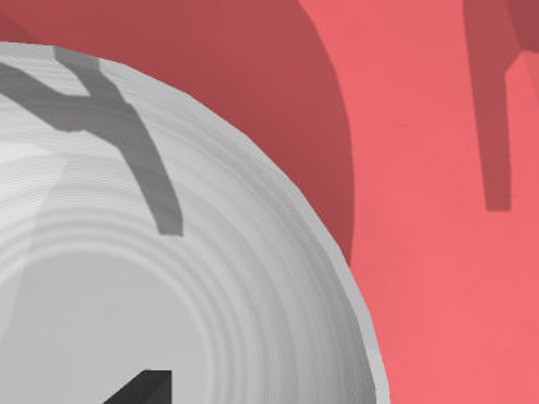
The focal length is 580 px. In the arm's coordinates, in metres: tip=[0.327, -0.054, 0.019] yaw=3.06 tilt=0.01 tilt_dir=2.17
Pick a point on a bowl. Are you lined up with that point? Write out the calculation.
Bowl: at (141, 258)
Spot straight below the gripper: (358, 389)
Error right in the image: about -0.066 m
Error up in the image: about 0.028 m
Image right, in the arm's axes = (cos(yaw), sin(yaw)) = (cos(3.06), sin(3.06)) = (-0.997, 0.082)
Image up, in the arm's axes = (-sin(yaw), cos(yaw)) = (-0.082, -0.997)
Move = error right * image right + error up * image up = -0.066 * (-0.997, 0.082) + 0.028 * (-0.082, -0.997) = (0.064, -0.033) m
Goal = tip + move = (0.327, -0.054) + (0.064, -0.033) = (0.391, -0.087) m
Length of the move = sqrt(0.064^2 + (-0.033)^2) = 0.072 m
Lined up (within 0.02 m)? 0.072 >= 0.02, so no
